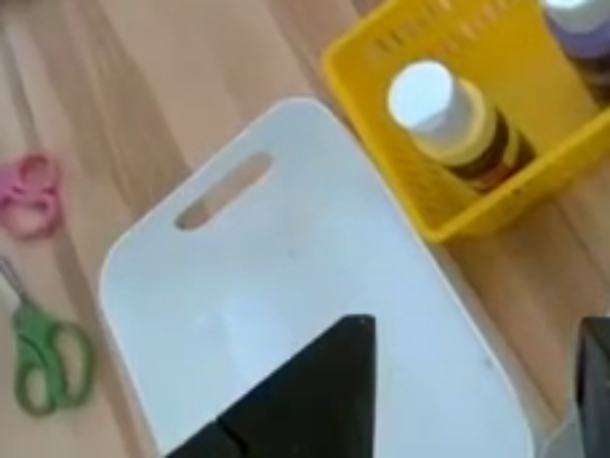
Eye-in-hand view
Query: Not the length, the width: how wide is the yellow bottle, in cm?
Result: 3.1 cm
Query: camera to the yellow bottle distance pls
Measure in cm.
Result: 33.9 cm
Query: What's the distance from my viewpoint to the yellow basket, in cm?
Result: 42.0 cm
